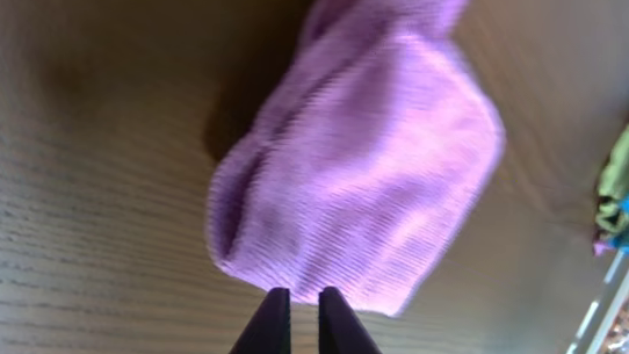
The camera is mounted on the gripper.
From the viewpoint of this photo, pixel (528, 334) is 56.3 cm away.
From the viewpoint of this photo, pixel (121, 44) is 11.5 cm away.
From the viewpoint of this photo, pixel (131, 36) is 11.6 cm away.
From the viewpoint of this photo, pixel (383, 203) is 15.9 cm away.
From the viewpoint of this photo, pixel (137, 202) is 13.5 cm away.
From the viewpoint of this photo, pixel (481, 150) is 17.5 cm away.
